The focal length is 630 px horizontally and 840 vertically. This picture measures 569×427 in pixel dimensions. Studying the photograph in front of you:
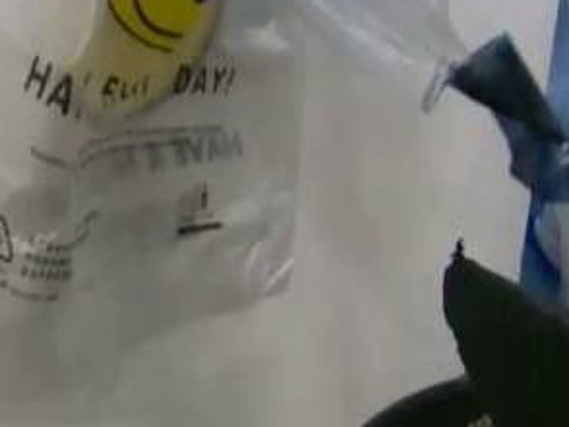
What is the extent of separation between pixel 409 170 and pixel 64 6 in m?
0.374

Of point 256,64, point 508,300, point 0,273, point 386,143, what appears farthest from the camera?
point 386,143

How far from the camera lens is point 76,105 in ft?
1.008

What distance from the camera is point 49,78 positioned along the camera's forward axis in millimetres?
300

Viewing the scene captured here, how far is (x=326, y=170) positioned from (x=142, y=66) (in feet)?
0.719

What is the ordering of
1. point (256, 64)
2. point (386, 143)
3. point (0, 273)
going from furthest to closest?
point (386, 143) > point (256, 64) > point (0, 273)

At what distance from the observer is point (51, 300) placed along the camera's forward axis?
321mm

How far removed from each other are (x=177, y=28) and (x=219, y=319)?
189 millimetres

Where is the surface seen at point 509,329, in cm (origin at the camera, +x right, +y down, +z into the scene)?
(3.7, 1.5, 11.4)

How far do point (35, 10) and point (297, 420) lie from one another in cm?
35.7

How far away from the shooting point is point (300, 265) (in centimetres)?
52.0

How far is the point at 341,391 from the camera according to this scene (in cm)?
59.1

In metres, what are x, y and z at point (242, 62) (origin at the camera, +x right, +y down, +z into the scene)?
(-0.029, -0.076, 0.430)

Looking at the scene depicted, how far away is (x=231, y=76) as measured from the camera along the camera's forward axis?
0.424 metres

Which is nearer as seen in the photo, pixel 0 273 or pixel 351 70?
pixel 0 273

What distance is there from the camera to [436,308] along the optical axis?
67.8 cm

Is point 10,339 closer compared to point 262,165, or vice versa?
point 10,339

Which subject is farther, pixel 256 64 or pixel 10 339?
pixel 256 64

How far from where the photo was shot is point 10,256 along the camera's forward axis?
304 mm

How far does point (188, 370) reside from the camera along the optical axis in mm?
454

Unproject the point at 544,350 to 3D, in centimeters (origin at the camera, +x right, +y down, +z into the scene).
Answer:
(3.9, 1.6, 10.6)

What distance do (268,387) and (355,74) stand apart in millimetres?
201

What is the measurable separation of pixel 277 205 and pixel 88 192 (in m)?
0.182
